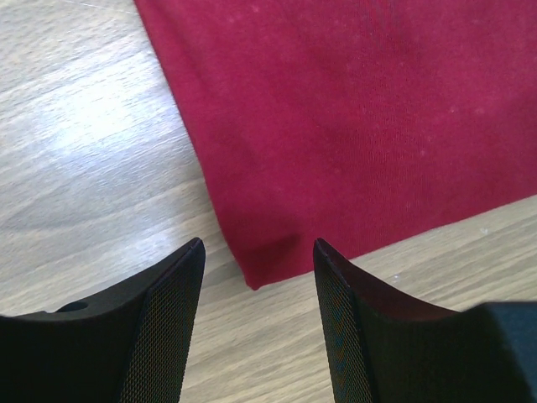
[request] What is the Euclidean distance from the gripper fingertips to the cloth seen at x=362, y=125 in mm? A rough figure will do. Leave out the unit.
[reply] 75
